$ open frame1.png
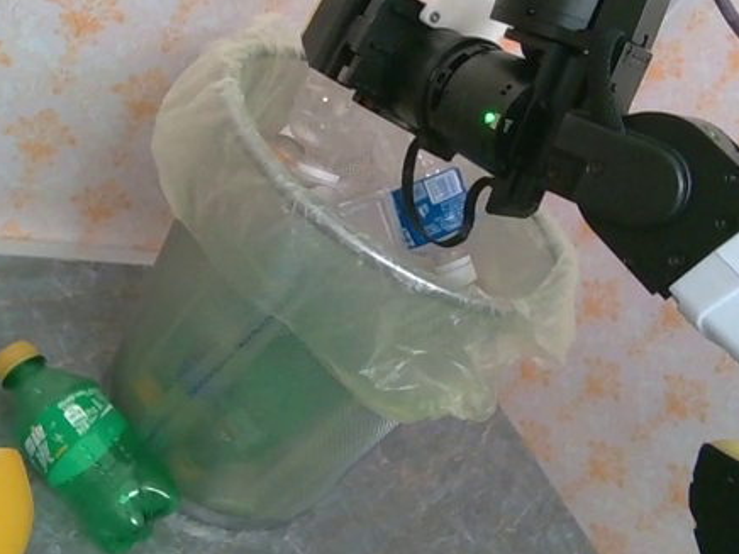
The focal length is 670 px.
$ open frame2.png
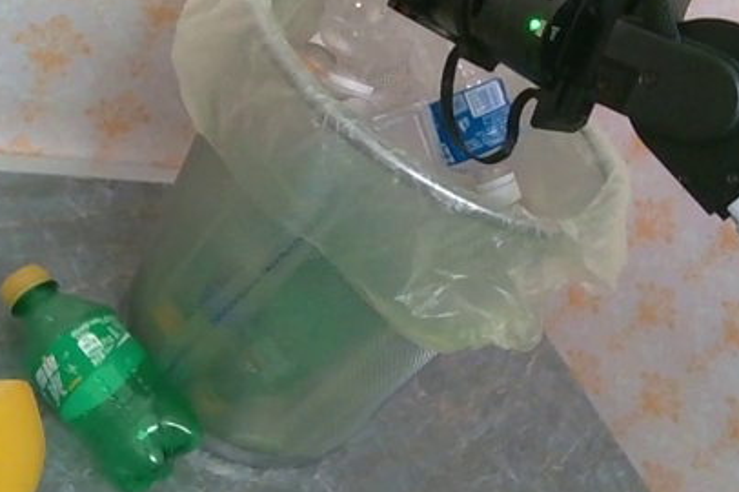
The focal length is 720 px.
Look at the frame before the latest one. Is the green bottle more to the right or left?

Left.

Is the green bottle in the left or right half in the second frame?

Left.

